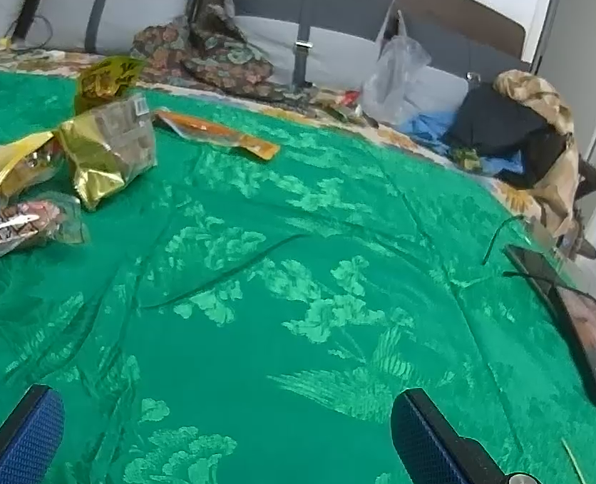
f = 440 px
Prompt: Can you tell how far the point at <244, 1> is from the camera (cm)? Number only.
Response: 128.5

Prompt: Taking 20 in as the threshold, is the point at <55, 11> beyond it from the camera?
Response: Yes.

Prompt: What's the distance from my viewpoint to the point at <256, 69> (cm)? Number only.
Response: 119.9

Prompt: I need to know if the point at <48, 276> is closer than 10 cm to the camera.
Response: No.

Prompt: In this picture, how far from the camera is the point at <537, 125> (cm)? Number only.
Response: 124.3

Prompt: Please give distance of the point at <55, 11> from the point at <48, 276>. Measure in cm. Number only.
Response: 138.6

